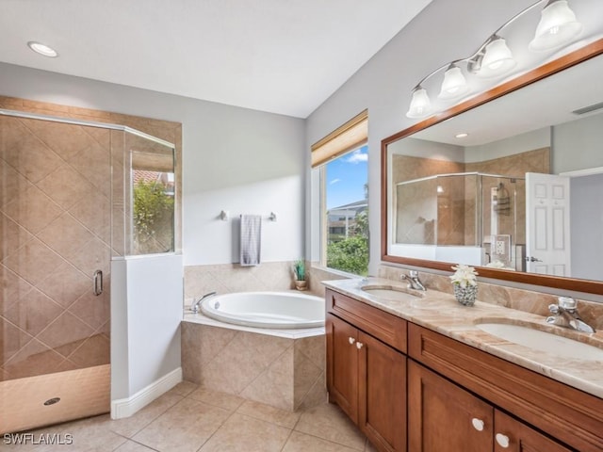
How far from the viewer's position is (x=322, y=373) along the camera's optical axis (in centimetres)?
203

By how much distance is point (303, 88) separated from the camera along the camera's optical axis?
9.17ft

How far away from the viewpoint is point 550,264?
116 cm

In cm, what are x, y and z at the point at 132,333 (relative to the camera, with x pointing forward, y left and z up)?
(200, 124, -79)

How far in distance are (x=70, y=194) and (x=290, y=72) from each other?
232 cm

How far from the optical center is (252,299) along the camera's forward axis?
3096 mm

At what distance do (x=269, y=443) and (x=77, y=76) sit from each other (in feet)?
11.4

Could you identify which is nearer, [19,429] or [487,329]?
[487,329]

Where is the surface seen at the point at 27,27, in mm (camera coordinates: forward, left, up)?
(1955, 1960, 1420)

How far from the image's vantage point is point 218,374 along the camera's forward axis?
86.7 inches

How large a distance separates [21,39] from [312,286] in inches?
132

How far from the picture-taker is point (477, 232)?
1.46m

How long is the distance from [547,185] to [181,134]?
310cm

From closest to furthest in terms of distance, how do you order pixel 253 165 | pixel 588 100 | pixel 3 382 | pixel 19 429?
1. pixel 588 100
2. pixel 19 429
3. pixel 3 382
4. pixel 253 165

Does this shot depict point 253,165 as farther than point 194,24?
Yes

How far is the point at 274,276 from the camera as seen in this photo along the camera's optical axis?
11.0 ft

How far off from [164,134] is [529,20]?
2.99 m

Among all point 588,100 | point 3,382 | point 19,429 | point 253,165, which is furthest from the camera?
point 253,165

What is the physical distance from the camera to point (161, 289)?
2.25 metres

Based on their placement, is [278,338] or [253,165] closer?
[278,338]

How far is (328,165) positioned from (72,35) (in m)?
2.49

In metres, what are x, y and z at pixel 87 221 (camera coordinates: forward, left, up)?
(2.55, 2.00, 0.04)

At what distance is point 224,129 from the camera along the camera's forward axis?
10.4 ft
